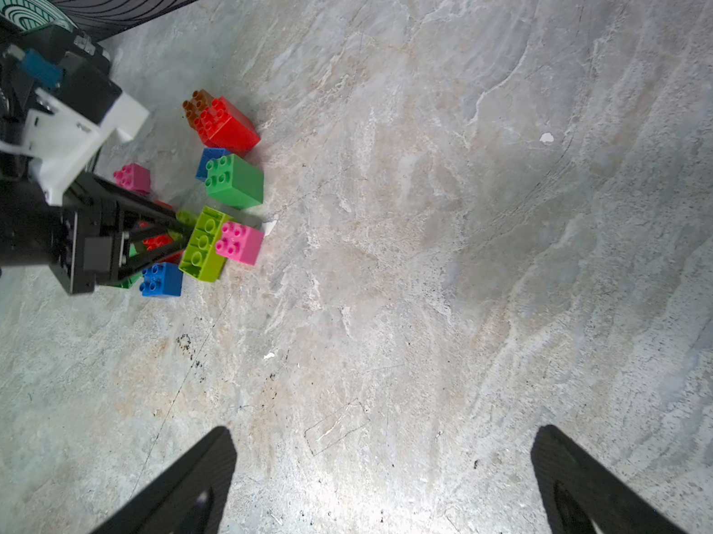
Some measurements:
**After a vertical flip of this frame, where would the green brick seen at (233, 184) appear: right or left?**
left

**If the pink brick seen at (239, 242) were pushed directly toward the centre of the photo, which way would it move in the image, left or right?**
right

